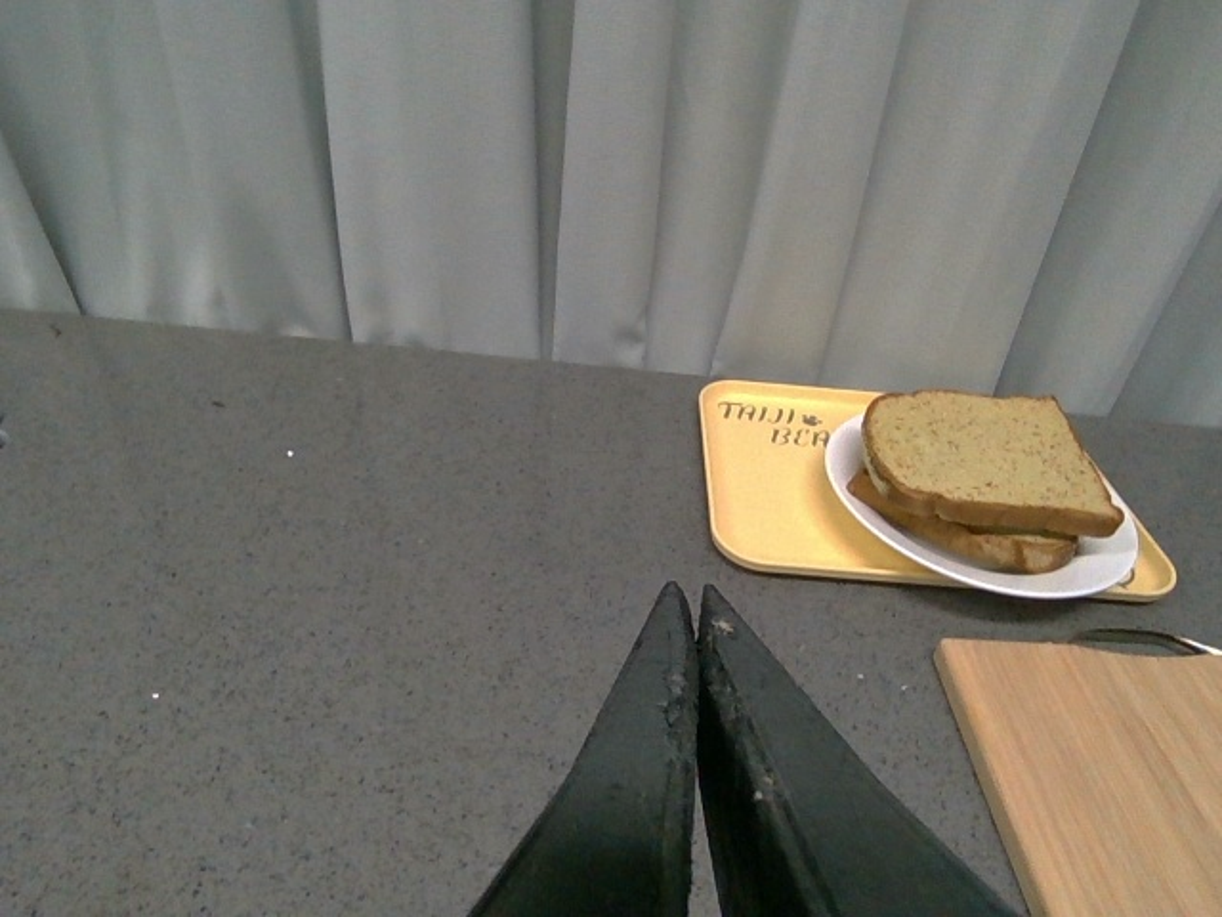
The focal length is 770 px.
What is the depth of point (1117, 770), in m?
0.367
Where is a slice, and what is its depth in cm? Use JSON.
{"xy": [957, 457], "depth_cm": 48.1}
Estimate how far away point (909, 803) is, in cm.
35.8
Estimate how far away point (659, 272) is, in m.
0.643
